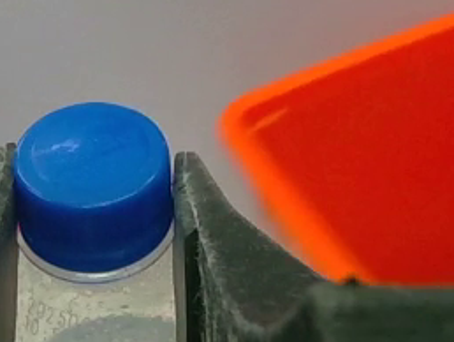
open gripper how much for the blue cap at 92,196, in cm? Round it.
I'd estimate 3 cm.
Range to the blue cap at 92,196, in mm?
I'd estimate 125 mm.
